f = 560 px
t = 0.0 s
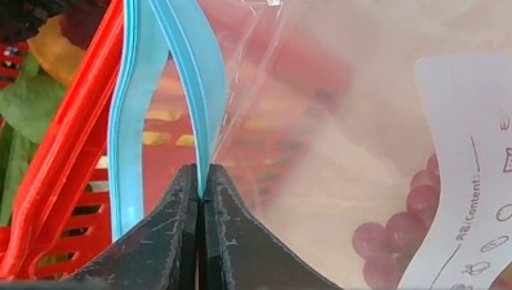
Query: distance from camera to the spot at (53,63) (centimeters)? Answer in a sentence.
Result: Measured from the camera, the spot at (53,63) is 41.2 centimetres away.
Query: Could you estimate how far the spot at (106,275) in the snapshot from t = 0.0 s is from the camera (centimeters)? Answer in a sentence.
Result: The estimated depth of the spot at (106,275) in the snapshot from t = 0.0 s from the camera is 7.9 centimetres.
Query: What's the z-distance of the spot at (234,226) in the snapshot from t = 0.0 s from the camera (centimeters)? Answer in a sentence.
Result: Relative to the camera, the spot at (234,226) in the snapshot from t = 0.0 s sits at a depth of 10.2 centimetres.
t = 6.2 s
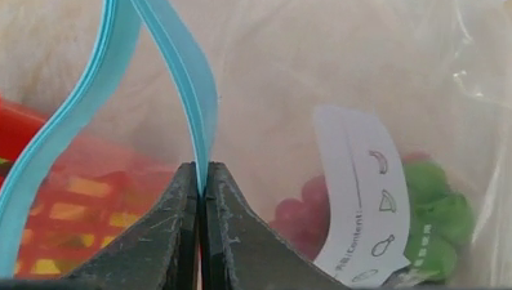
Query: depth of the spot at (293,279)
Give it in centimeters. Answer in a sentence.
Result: The z-distance from the camera to the spot at (293,279) is 8.0 centimetres.
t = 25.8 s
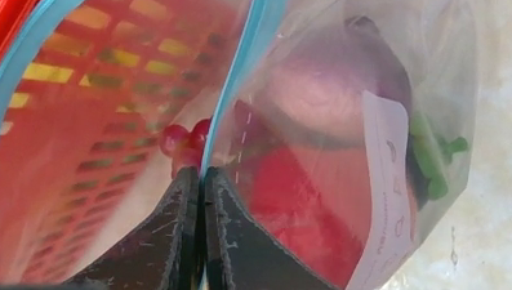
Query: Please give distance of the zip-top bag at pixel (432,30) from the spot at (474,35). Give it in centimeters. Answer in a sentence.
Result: A straight line from the zip-top bag at pixel (432,30) to the spot at (474,35) would be 2.6 centimetres long.
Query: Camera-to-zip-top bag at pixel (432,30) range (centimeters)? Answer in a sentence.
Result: The zip-top bag at pixel (432,30) lies at roughly 34.3 centimetres from the camera.
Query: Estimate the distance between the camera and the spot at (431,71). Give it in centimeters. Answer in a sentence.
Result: From the viewpoint of this photo, the spot at (431,71) is 33.6 centimetres away.
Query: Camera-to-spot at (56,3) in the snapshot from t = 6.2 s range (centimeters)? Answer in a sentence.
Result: The distance from the camera to the spot at (56,3) in the snapshot from t = 6.2 s is 54.8 centimetres.
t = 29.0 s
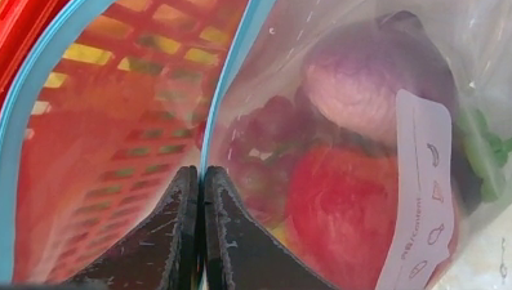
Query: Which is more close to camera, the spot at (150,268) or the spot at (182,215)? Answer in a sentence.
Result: Of the spot at (182,215) and the spot at (150,268), the one nearer the lens is the spot at (150,268).
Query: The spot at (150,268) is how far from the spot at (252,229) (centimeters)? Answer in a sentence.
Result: The distance from the spot at (252,229) to the spot at (150,268) is 2.4 centimetres.
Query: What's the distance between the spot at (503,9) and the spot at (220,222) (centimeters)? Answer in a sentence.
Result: Measured in 3D, the distance from the spot at (503,9) to the spot at (220,222) is 28.5 centimetres.
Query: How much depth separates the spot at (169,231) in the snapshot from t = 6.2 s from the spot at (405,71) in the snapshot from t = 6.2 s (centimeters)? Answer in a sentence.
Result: How much farther the spot at (405,71) in the snapshot from t = 6.2 s is than the spot at (169,231) in the snapshot from t = 6.2 s from the camera: 27.2 centimetres.
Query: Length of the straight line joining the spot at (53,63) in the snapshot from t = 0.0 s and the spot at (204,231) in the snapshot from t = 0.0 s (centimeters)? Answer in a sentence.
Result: The spot at (53,63) in the snapshot from t = 0.0 s and the spot at (204,231) in the snapshot from t = 0.0 s sit about 34.7 centimetres from each other.
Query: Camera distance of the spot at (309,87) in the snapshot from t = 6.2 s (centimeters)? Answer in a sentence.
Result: Measured from the camera, the spot at (309,87) in the snapshot from t = 6.2 s is 39.7 centimetres away.
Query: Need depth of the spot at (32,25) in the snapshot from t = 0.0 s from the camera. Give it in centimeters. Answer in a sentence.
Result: Seen from the camera, the spot at (32,25) in the snapshot from t = 0.0 s lies at a depth of 35.9 centimetres.
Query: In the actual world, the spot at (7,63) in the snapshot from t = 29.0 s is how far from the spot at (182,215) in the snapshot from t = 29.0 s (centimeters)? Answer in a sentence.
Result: The 3D distance between the spot at (7,63) in the snapshot from t = 29.0 s and the spot at (182,215) in the snapshot from t = 29.0 s comes to 11.2 centimetres.
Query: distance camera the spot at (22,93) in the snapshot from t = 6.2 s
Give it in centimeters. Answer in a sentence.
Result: Along the camera's viewing axis, the spot at (22,93) in the snapshot from t = 6.2 s is 54.9 centimetres out.
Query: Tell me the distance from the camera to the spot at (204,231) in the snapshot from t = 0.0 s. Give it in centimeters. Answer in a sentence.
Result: The spot at (204,231) in the snapshot from t = 0.0 s sits 10.6 centimetres from the camera.
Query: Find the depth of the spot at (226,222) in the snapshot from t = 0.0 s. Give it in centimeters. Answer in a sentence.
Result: Relative to the camera, the spot at (226,222) in the snapshot from t = 0.0 s sits at a depth of 10.4 centimetres.
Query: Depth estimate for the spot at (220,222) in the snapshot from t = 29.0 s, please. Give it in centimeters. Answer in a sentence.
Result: The spot at (220,222) in the snapshot from t = 29.0 s is at a depth of 10.4 centimetres.
